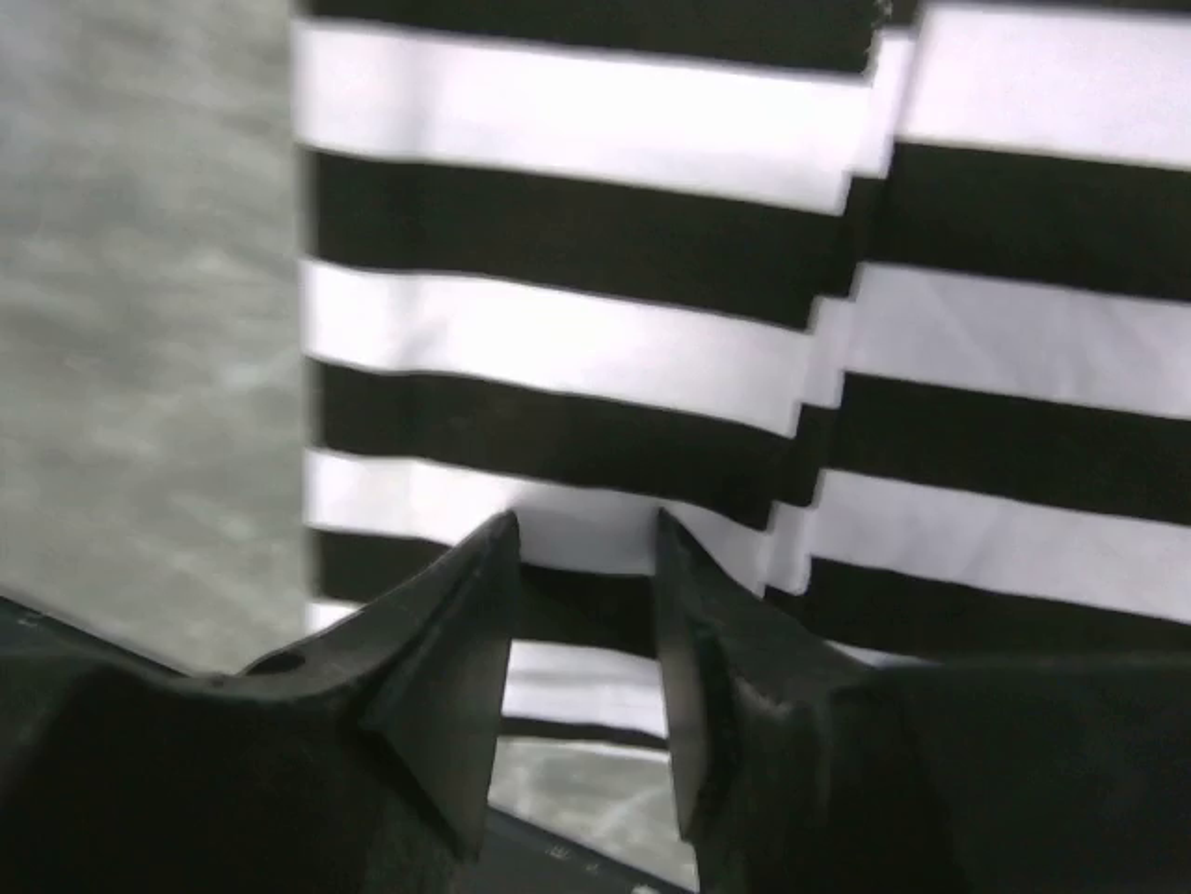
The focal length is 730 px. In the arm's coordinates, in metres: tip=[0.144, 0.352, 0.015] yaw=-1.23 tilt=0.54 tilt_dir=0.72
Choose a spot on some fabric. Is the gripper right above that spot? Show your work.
Fabric: at (816, 278)
Going straight down, the gripper lands at: (587, 528)
Gap right in the image: about 0.041 m
Gap up in the image: about 0.052 m
Image right, in the arm's axes = (cos(yaw), sin(yaw)) = (cos(-1.23), sin(-1.23)) = (0.334, -0.942)
Image up, in the arm's axes = (-sin(yaw), cos(yaw)) = (0.942, 0.334)
Move = gap right * image right + gap up * image up = 0.041 * (0.334, -0.942) + 0.052 * (0.942, 0.334) = (0.063, -0.021) m
Target = tip + move = (0.144, 0.352) + (0.063, -0.021) = (0.207, 0.331) m
Length of the move = sqrt(0.063^2 + (-0.021)^2) = 0.066 m
Lined up (within 0.02 m)? 0.066 >= 0.02, so no
